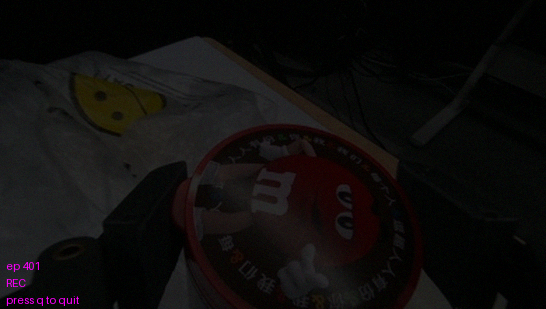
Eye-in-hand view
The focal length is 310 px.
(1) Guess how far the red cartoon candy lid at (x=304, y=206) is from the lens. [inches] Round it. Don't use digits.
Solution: three inches
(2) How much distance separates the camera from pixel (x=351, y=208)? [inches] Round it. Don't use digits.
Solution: three inches
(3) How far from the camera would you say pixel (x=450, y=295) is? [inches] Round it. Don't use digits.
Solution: three inches
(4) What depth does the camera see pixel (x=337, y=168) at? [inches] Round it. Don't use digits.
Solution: three inches
